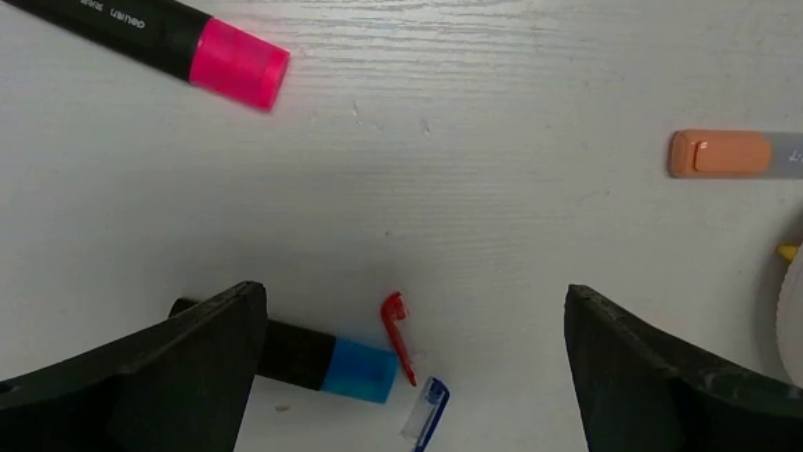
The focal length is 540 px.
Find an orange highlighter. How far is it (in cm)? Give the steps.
Position in the image: (773, 156)
Opposite edges: (775, 132), (775, 179)
Size in the image = 179 - 132 = 47 px
Real size ~ 2.4 cm
Distance = focal length * real size / size in the image = 540 * 2.4 / 47 = 27.6 cm
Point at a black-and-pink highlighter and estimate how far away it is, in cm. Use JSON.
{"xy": [140, 21], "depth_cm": 20.2}
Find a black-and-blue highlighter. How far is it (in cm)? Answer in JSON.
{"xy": [326, 361], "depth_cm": 24.9}
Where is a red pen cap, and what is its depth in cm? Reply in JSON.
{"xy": [397, 335], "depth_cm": 26.6}
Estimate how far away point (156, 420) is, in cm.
9.3
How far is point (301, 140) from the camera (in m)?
0.238
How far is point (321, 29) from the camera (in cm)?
22.8
